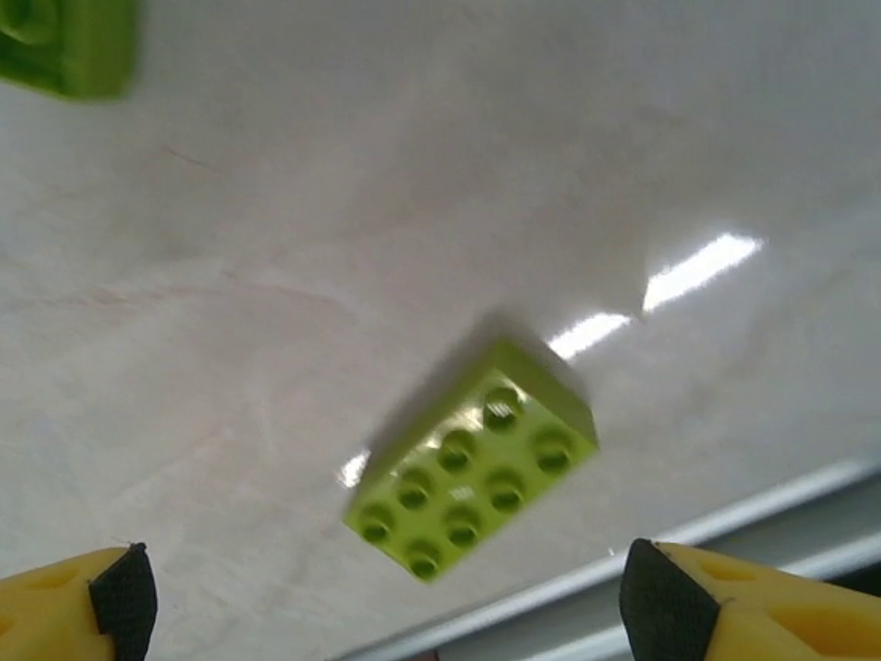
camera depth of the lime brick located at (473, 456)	15 centimeters
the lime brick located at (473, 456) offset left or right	Right: 2 centimeters
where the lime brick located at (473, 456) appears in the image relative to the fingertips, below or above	Above
